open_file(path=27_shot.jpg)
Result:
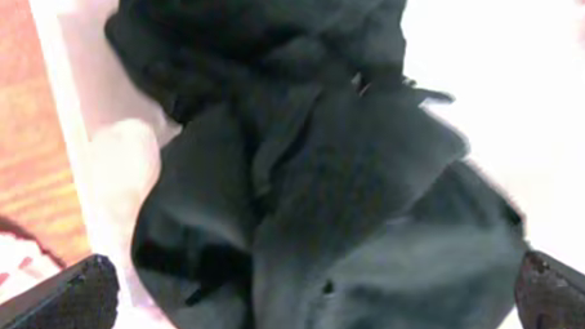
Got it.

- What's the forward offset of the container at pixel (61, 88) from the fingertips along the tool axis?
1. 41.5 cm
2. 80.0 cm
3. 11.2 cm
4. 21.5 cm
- 4. 21.5 cm
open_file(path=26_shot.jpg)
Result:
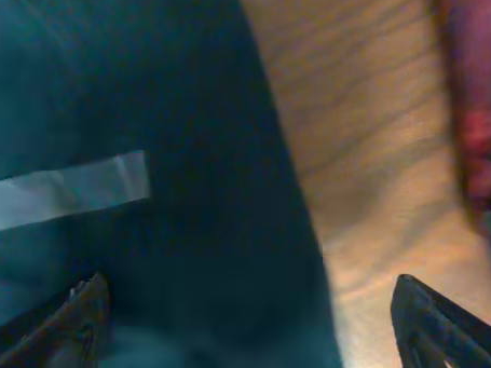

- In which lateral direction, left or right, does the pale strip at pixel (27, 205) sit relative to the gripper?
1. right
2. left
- 2. left
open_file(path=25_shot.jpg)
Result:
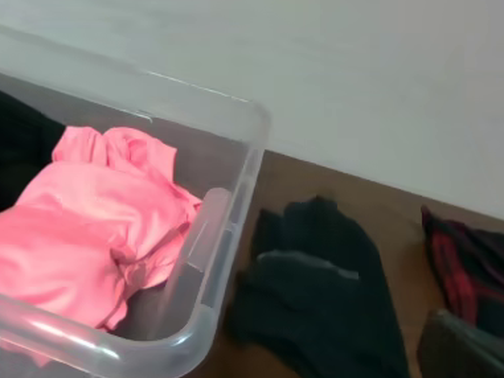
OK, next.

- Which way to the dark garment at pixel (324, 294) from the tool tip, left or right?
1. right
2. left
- 1. right
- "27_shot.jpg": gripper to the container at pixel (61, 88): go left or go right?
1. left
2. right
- 1. left
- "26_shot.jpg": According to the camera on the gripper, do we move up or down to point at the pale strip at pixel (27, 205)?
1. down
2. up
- 2. up
